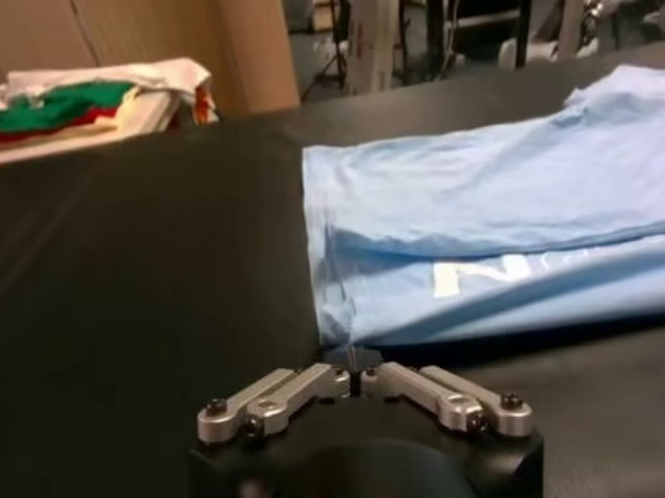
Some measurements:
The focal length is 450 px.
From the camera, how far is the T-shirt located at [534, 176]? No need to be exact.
Approximately 36 centimeters.
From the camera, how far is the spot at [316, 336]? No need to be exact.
Approximately 28 centimeters.
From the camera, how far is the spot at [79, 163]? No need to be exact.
Approximately 58 centimeters.
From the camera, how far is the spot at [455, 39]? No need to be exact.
Approximately 372 centimeters.
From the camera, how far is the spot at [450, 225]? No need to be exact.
Approximately 32 centimeters.
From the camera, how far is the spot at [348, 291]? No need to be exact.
Approximately 28 centimeters.
